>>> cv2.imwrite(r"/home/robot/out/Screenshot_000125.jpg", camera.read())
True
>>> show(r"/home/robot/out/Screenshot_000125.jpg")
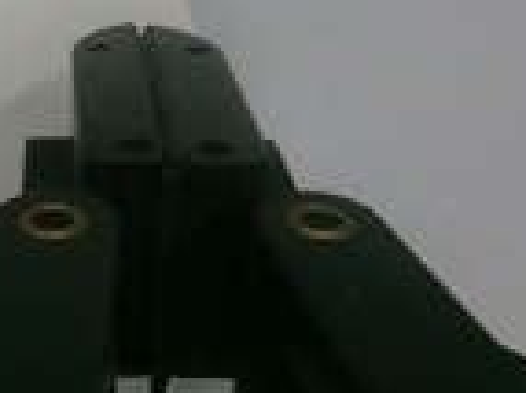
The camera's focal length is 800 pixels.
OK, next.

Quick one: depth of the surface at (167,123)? 0.087 m
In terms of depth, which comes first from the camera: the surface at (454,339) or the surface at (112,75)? The surface at (454,339)
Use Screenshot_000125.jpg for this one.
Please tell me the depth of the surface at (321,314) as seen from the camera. 0.068 m
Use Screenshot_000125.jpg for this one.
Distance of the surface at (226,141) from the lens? 0.084 m
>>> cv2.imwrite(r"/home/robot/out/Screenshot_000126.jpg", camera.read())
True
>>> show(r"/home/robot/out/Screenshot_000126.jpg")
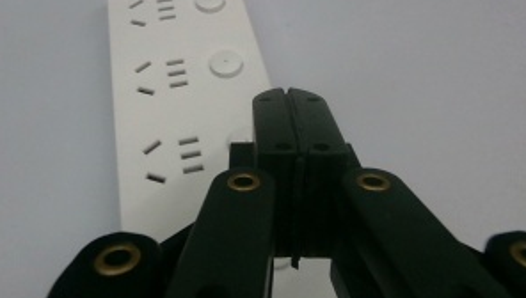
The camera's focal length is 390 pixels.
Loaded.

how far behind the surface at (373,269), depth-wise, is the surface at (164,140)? 0.088 m
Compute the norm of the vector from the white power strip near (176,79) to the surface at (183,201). 0.057 m
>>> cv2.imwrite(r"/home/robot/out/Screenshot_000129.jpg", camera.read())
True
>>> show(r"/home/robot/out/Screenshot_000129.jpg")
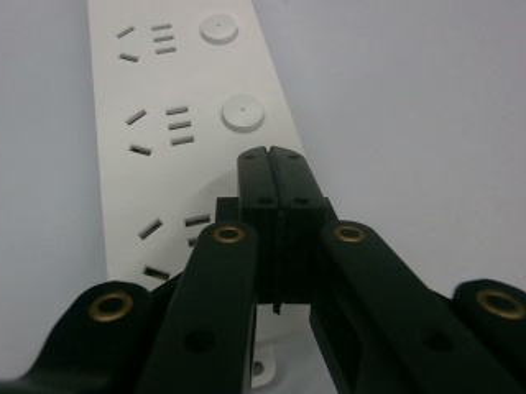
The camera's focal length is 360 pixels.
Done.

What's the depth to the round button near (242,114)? 0.122 m
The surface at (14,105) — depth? 0.158 m
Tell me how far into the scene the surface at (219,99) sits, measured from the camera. 0.127 m
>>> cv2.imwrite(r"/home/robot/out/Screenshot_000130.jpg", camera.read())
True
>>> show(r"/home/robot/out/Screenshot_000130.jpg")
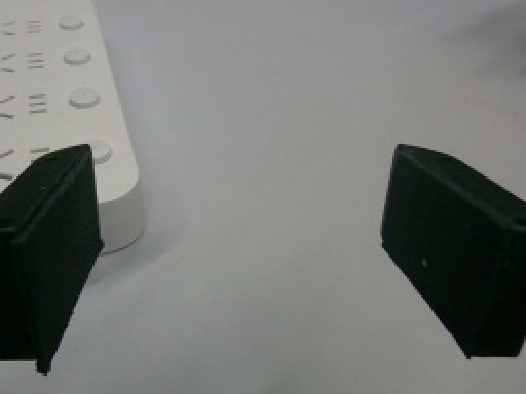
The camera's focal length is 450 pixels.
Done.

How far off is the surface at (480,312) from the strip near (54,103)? 0.196 m
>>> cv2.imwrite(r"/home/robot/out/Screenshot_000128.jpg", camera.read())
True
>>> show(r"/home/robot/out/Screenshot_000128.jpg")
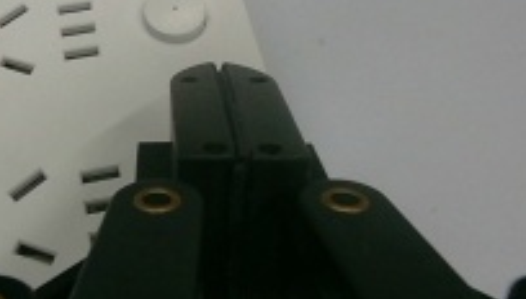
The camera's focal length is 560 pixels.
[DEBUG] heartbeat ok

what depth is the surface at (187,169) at 0.081 m
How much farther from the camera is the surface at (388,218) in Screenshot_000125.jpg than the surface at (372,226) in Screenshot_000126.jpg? 0.087 m
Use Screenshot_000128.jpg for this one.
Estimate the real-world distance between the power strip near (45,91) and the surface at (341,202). 0.068 m
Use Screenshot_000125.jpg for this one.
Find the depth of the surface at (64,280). 0.067 m
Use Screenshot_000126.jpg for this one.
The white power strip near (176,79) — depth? 0.167 m
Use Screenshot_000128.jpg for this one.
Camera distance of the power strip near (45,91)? 0.113 m
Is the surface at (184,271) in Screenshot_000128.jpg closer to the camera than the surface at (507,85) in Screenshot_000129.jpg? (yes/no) Yes
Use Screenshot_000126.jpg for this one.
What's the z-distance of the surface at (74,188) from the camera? 0.174 m
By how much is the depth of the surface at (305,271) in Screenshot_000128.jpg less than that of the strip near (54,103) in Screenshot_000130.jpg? 0.127 m
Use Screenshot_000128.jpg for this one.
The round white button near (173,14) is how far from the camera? 0.124 m
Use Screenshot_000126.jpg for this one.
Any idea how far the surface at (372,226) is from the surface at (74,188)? 0.151 m
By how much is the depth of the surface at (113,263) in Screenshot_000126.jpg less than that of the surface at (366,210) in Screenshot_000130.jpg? 0.169 m
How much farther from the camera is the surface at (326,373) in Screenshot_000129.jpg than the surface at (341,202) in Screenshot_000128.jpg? 0.042 m
